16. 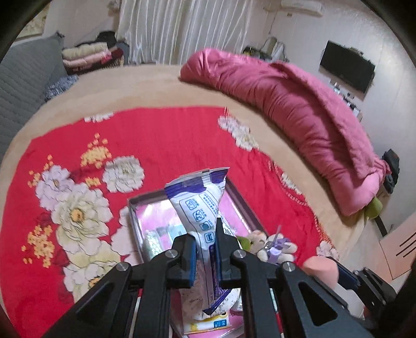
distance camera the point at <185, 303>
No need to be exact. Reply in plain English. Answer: About 7 inches from the camera.
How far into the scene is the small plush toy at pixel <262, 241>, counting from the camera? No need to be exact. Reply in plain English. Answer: Approximately 10 inches.
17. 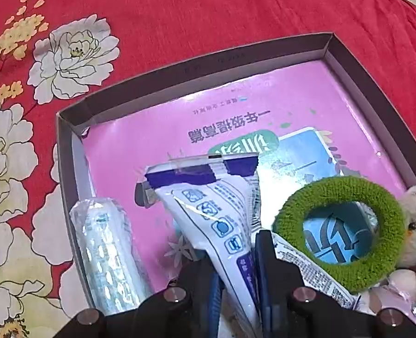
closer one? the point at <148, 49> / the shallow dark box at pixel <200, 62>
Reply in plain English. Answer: The shallow dark box at pixel <200, 62>, by the look of it.
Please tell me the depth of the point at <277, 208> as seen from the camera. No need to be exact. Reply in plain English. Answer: Depth: 7 inches.
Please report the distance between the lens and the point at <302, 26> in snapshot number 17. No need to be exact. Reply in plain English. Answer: The depth is 10 inches.
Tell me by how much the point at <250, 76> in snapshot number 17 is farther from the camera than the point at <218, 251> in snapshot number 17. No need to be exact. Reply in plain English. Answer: 5 inches.
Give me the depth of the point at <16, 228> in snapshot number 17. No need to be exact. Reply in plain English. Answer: Roughly 7 inches.
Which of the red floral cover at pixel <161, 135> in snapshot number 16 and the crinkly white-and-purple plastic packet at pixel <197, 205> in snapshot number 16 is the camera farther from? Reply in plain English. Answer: Farther: the red floral cover
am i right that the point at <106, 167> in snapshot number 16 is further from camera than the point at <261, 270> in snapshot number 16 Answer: yes
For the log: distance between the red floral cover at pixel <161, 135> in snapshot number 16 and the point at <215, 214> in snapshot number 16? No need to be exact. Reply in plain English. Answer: About 16 inches.
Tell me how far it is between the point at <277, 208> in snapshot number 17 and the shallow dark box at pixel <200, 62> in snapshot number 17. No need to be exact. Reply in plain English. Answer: About 4 inches apart.
